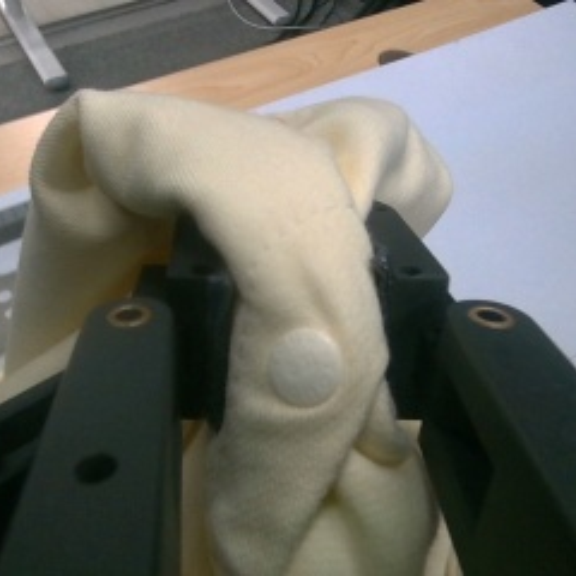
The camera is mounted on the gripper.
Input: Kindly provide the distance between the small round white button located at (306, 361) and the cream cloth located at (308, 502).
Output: 2.2 centimetres
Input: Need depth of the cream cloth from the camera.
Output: 7.8 centimetres
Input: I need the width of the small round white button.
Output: 1.1 centimetres
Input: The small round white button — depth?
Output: 7.7 centimetres
